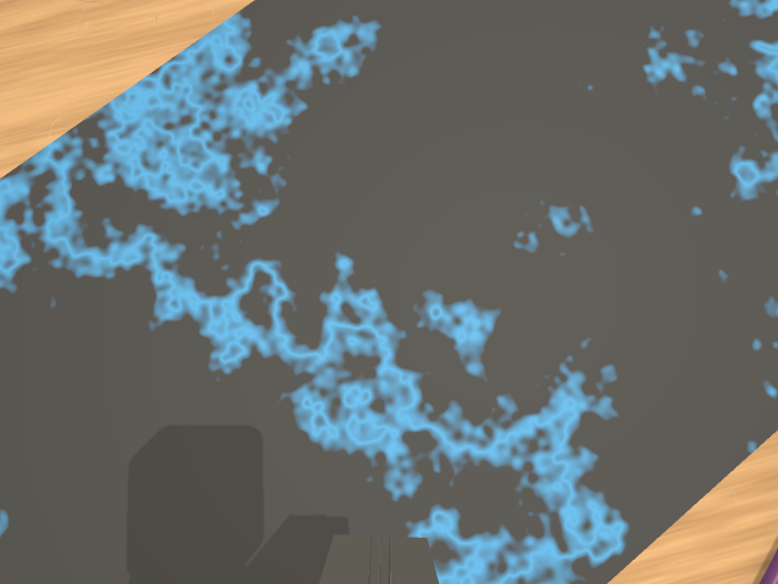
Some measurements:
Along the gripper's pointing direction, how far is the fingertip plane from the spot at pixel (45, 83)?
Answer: 9.2cm.
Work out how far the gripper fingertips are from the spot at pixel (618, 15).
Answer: 18.0cm.
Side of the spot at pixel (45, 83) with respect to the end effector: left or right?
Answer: Left.
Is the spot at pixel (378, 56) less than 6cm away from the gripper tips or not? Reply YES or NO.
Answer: NO.
